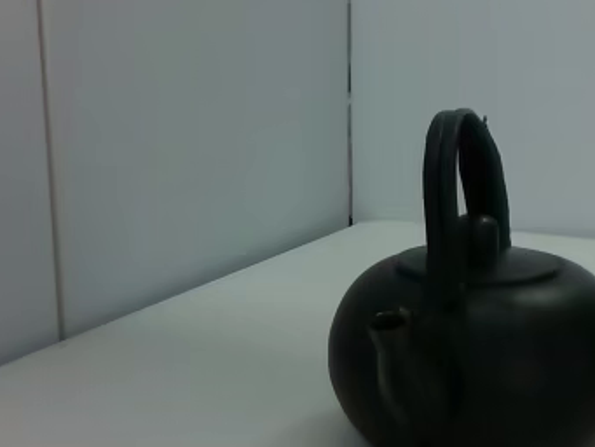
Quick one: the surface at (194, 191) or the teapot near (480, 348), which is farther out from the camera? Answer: the surface at (194, 191)
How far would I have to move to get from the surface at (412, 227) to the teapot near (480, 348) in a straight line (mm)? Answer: Somewhere around 537 mm.
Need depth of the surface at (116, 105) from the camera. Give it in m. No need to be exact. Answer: Close to 0.70 m.
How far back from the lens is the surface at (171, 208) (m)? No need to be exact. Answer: Roughly 0.76 m from the viewpoint.
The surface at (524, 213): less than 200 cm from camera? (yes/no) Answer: yes
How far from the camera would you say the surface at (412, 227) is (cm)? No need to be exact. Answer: Roughly 97 cm.
